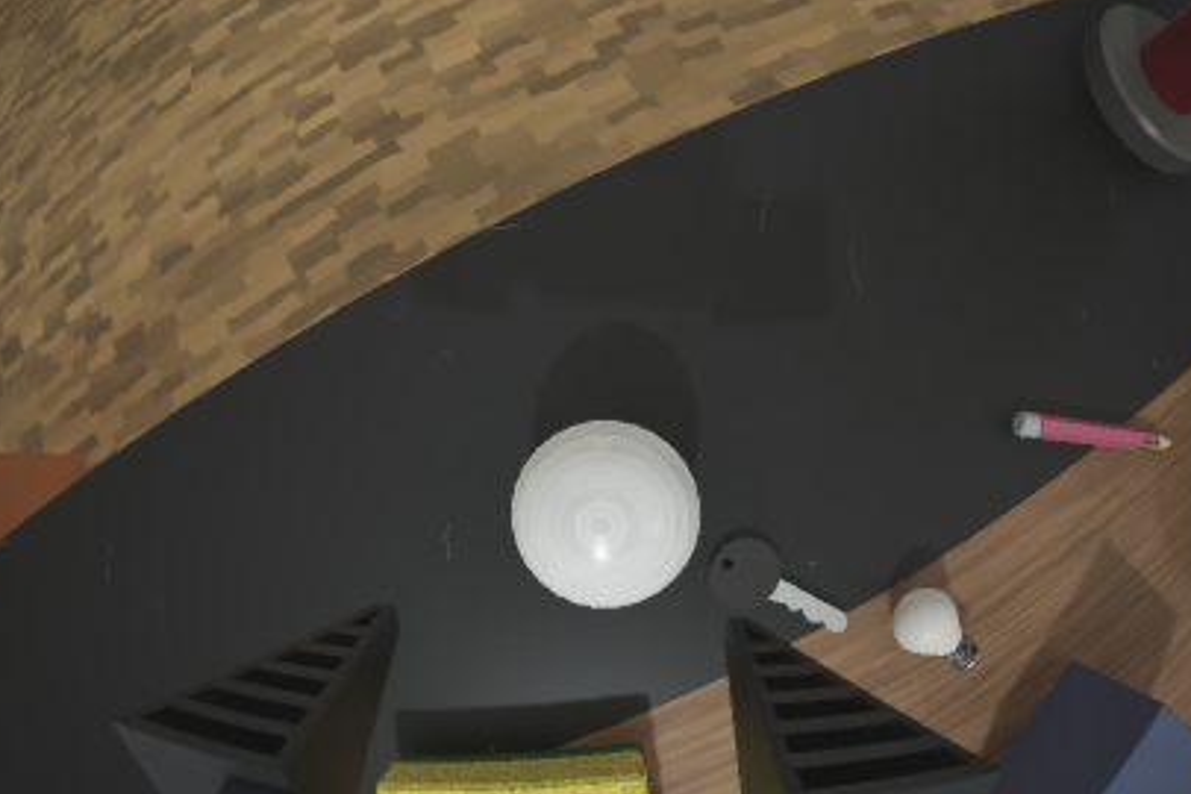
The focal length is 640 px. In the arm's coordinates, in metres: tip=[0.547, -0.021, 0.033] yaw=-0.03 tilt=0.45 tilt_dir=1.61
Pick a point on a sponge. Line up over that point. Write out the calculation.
Sponge: pixel (527, 792)
Where the gripper would land: (577, 582)
Gap right in the picture ≈ -0.019 m
Gap up in the picture ≈ -0.084 m
Picture right, in the arm's axes = (cos(yaw), sin(yaw)) = (cos(-0.03), sin(-0.03)) = (1.000, -0.030)
Picture up, in the arm's axes = (-sin(yaw), cos(yaw)) = (0.030, 1.000)
Move = gap right · picture right + gap up · picture up = -0.019 · (1.000, -0.030) + (-0.084) · (0.030, 1.000) = (-0.022, -0.083) m
Goal = tip + move = (0.547, -0.021) + (-0.022, -0.083) = (0.525, -0.104) m
Distance to move = √((-0.022)² + (-0.083)²) = 0.086 m
Already lined up (within 0.02 m)? 0.086 ≥ 0.02, so no
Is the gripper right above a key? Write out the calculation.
Key: pixel (763, 583)
Where the gripper would land: (577, 582)
Gap right in the picture ≈ 0.059 m
Gap up in the picture ≈ -0.011 m
Picture right, in the arm's axes = (cos(yaw), sin(yaw)) = (cos(-0.03), sin(-0.03)) = (1.000, -0.030)
Picture up, in the arm's axes = (-sin(yaw), cos(yaw)) = (0.030, 1.000)
Move = gap right · picture right + gap up · picture up = 0.059 · (1.000, -0.030) + (-0.011) · (0.030, 1.000) = (0.059, -0.013) m
Goal = tip + move = (0.547, -0.021) + (0.059, -0.013) = (0.606, -0.034) m
Distance to move = √(0.059² + (-0.013)²) = 0.060 m
Lined up (within 0.02 m)? 0.060 ≥ 0.02, so no
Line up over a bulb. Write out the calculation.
Bulb: pixel (933, 627)
Where the gripper would land: (577, 582)
Gap right in the picture ≈ 0.117 m
Gap up in the picture ≈ -0.026 m
Picture right, in the arm's axes = (cos(yaw), sin(yaw)) = (cos(-0.03), sin(-0.03)) = (1.000, -0.030)
Picture up, in the arm's axes = (-sin(yaw), cos(yaw)) = (0.030, 1.000)
Move = gap right · picture right + gap up · picture up = 0.117 · (1.000, -0.030) + (-0.026) · (0.030, 1.000) = (0.116, -0.030) m
Goal = tip + move = (0.547, -0.021) + (0.116, -0.030) = (0.663, -0.051) m
Distance to move = √(0.116² + (-0.030)²) = 0.120 m
Already lined up (within 0.02 m)? 0.120 ≥ 0.02, so no
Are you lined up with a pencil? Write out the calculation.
Pencil: pixel (1086, 433)
Where the gripper would land: (577, 582)
Gap right in the picture ≈ 0.194 m
Gap up in the picture ≈ 0.040 m
Picture right, in the arm's axes = (cos(yaw), sin(yaw)) = (cos(-0.03), sin(-0.03)) = (1.000, -0.030)
Picture up, in the arm's axes = (-sin(yaw), cos(yaw)) = (0.030, 1.000)
Move = gap right · picture right + gap up · picture up = 0.194 · (1.000, -0.030) + 0.040 · (0.030, 1.000) = (0.195, 0.034) m
Goal = tip + move = (0.547, -0.021) + (0.195, 0.034) = (0.742, 0.013) m
Distance to move = √(0.195² + 0.034²) = 0.198 m
Lined up (within 0.02 m)? 0.198 ≥ 0.02, so no
